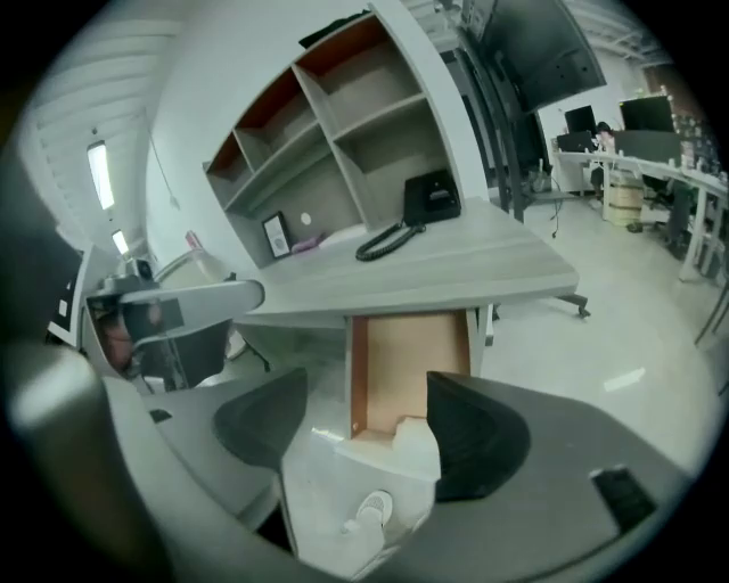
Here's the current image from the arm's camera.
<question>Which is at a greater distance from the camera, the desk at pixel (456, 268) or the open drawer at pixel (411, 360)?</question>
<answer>open drawer</answer>
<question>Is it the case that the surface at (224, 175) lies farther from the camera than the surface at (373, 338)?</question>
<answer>yes</answer>
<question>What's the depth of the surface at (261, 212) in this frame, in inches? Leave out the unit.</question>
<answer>28.5</answer>
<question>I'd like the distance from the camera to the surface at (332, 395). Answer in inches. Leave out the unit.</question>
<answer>24.7</answer>
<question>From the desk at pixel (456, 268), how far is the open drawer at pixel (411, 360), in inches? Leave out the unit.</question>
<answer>7.0</answer>
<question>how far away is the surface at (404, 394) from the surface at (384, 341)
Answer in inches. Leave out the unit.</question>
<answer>4.1</answer>
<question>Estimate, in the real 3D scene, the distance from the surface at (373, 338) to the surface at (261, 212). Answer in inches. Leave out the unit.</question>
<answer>31.6</answer>
